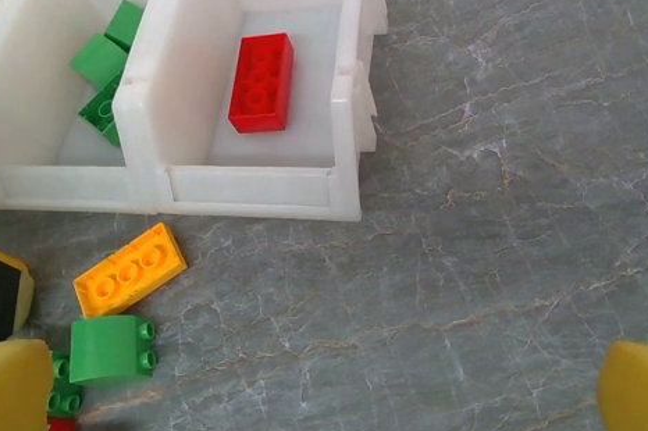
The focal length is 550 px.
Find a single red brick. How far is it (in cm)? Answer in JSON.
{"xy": [260, 84], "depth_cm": 34.1}
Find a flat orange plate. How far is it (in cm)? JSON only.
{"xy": [128, 270], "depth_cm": 32.0}
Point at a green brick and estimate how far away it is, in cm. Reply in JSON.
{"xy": [113, 348], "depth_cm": 28.6}
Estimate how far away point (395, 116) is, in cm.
33.6
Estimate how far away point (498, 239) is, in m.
0.285
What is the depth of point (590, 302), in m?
0.259
